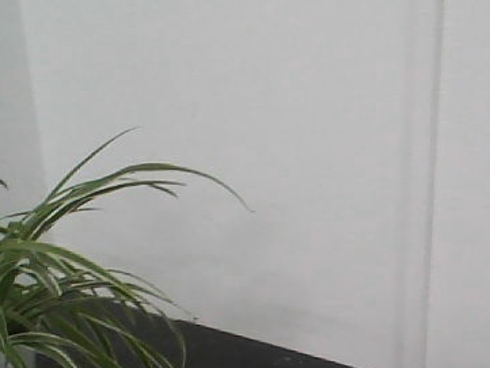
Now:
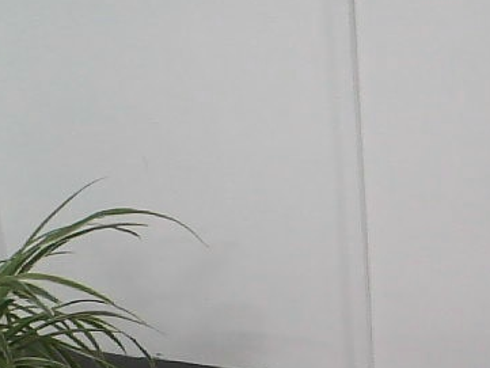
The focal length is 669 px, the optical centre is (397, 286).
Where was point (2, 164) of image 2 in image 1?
[42, 102]
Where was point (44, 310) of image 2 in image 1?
[60, 279]
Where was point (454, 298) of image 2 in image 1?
out of view
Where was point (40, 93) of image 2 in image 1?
[82, 25]
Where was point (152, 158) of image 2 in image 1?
[197, 107]
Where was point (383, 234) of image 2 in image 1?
[447, 216]
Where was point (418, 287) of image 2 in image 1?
[483, 280]
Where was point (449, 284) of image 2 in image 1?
out of view
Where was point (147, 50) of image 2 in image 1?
out of view
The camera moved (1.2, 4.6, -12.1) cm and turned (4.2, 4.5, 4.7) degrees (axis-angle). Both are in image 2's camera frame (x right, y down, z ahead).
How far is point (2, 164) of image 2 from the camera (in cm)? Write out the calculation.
Same point in image 1: (42, 102)
Lens distortion: small
With the camera's turn undone = (42, 102) rotated by (-4.2, -4.5, -4.7) degrees = (-34, 179)
Disparity in x = -34 - 2 = -36 px
Pixels from centre = -34 - 397 = -431 px
Depth = (focal length * move right - pixels from centre * move ahead) / disparity = (669 * 1.2 - (-431) * (-12.1)) / (-36) = (802.8 - 5215.1) / (-36) = -4412.3 / (-36) = 122.6 cm
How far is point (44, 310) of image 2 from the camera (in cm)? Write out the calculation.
Same point in image 1: (60, 279)
Lens distortion: small
With the camera's turn undone = (60, 279) rotated by (-4.2, -4.5, -4.7) degrees = (-7, 360)
Disparity in x = -7 - 44 = -51 px
Pixels from centre = -7 - 397 = -404 px
Depth = (focal length * move right - pixels from centre * move ahead) / disparity = (669 * 1.2 - (-404) * (-12.1)) / (-51) = (802.8 - 4888.4) / (-51) = -4085.6 / (-51) = 80.1 cm
